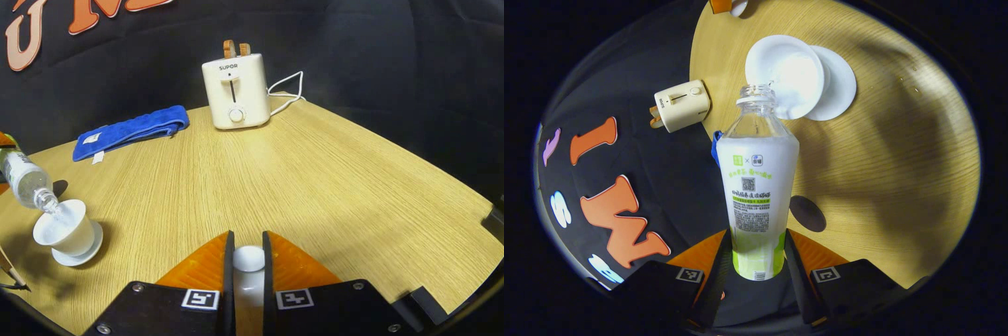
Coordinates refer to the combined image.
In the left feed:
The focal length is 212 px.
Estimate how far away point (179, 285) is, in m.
0.077
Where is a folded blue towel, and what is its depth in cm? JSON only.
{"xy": [131, 130], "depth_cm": 50.4}
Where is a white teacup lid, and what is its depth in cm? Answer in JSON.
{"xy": [249, 261], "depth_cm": 11.0}
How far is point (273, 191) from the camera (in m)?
0.247
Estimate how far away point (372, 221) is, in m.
0.164
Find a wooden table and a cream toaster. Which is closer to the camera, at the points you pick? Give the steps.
Wooden table: at (323, 189), depth ≈ 22.9 cm
Cream toaster: at (235, 90), depth ≈ 42.0 cm
Comparison: 22.9 < 42.0
Answer: wooden table
